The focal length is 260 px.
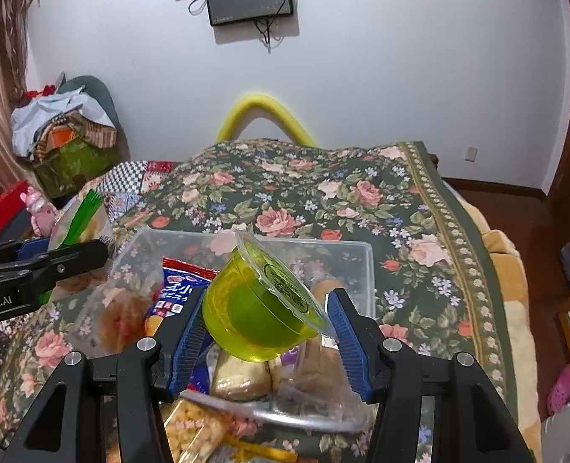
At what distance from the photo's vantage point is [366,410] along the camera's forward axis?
4.84 inches

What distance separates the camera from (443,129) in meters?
1.180

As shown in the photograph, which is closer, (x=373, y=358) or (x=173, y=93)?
(x=373, y=358)

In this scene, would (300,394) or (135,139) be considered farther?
(135,139)

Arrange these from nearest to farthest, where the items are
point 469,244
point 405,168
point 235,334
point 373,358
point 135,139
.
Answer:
point 373,358, point 235,334, point 469,244, point 405,168, point 135,139

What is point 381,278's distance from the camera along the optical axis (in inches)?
11.14

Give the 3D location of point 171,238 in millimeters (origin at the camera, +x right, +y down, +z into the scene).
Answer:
(-125, 8, 268)

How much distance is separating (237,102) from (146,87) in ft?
1.856

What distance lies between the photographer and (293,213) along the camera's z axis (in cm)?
38.2

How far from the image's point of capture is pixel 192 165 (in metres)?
0.531

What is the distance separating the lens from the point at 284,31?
964mm

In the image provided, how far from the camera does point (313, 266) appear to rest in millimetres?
251

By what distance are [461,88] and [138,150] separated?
6.436 feet

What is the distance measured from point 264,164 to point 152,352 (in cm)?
52.5

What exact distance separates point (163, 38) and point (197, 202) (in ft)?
4.065

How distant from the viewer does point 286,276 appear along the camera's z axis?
0.360 ft

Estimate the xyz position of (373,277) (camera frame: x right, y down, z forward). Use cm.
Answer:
(7.1, 3.7, 19.9)

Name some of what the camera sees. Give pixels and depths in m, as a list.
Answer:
- tilted green jelly cup (262, 314): 0.094 m
